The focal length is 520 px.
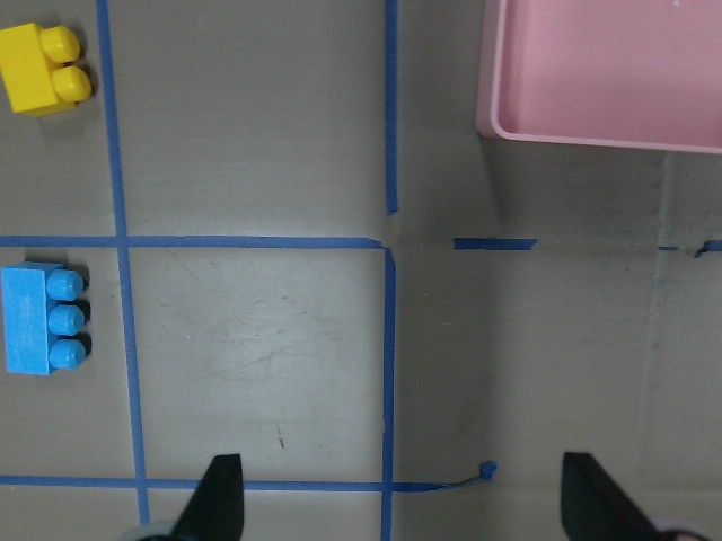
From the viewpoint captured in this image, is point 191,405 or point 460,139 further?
point 191,405

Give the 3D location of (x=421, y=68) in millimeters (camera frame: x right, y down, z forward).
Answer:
(47, -171, 442)

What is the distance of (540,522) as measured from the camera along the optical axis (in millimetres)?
520

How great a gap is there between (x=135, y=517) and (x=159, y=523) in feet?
0.080

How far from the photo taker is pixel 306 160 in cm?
45.6

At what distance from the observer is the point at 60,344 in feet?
1.533

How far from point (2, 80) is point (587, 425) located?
0.613 metres

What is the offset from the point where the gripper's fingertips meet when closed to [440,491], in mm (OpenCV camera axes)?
(62, 161, 354)

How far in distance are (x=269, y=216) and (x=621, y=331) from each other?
0.340 meters

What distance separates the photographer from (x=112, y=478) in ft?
1.691

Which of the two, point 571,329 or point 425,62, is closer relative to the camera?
point 425,62

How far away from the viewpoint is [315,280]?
0.476 m

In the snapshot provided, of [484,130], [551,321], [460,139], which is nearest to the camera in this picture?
[484,130]

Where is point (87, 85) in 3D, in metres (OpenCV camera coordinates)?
(-0.232, -0.154, 0.434)

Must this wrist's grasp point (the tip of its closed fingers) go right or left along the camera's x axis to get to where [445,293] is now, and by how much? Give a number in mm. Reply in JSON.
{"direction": "right", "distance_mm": 61}

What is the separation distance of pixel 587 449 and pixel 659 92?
0.332 m

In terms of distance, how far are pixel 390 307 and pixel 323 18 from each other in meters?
0.255

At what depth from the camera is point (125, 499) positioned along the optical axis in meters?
0.519

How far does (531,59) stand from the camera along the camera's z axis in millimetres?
437

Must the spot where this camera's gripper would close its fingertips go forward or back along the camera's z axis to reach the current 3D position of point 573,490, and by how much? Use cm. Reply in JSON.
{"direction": "back", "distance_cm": 2.4}

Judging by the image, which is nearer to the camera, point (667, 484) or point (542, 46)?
point (542, 46)

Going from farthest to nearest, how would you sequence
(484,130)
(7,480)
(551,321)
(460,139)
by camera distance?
(7,480), (551,321), (460,139), (484,130)

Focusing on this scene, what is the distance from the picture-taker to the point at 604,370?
1.606ft

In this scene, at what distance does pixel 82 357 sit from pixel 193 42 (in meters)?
0.300

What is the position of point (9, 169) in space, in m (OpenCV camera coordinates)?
(-0.317, -0.089, 0.462)

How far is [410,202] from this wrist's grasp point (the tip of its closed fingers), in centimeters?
32.5

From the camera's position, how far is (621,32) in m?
0.432
